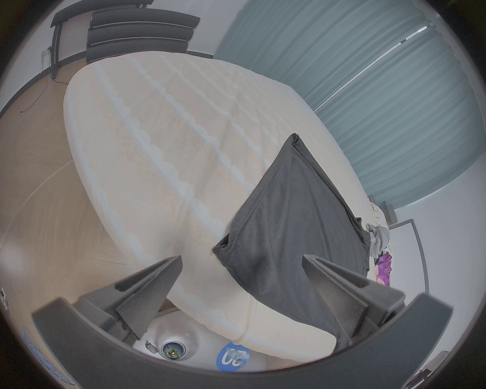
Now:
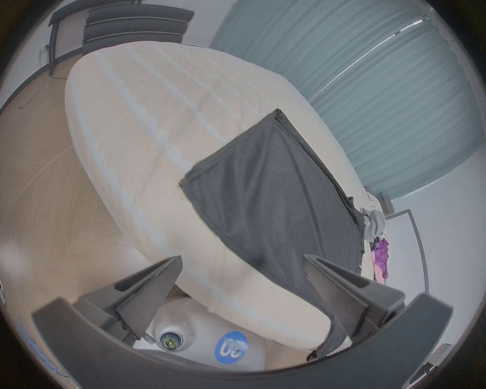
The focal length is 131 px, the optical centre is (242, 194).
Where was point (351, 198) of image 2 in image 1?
[359, 219]
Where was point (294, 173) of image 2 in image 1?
[312, 209]
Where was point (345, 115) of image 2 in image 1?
[350, 125]
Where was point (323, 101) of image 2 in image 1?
[329, 111]
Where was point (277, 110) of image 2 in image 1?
[294, 135]
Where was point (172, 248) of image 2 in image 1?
[212, 310]
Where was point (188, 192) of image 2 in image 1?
[224, 258]
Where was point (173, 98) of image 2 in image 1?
[192, 134]
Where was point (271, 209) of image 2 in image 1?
[295, 255]
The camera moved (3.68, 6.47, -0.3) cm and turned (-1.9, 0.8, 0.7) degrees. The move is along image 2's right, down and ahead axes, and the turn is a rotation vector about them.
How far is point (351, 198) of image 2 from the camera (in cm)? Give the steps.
Same point in image 1: (359, 219)
Lens distortion: too large to triangulate
Depth ≈ 42.5 cm
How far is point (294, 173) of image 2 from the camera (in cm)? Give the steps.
Same point in image 1: (312, 209)
Lens distortion: too large to triangulate
Depth ≈ 26.3 cm
